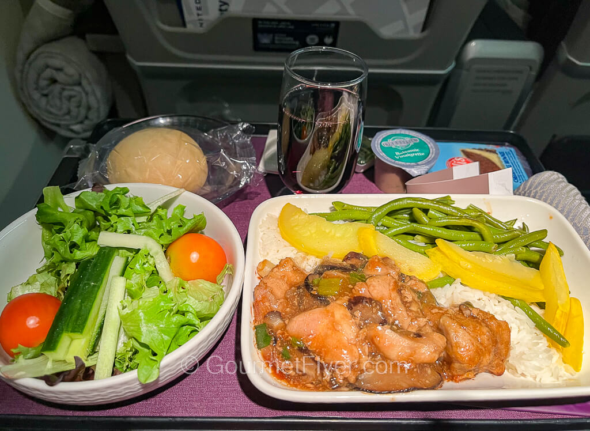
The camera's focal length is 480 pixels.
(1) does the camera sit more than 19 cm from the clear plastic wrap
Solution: yes
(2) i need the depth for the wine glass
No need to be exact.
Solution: 28 cm
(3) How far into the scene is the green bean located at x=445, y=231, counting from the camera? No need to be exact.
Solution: 29 cm
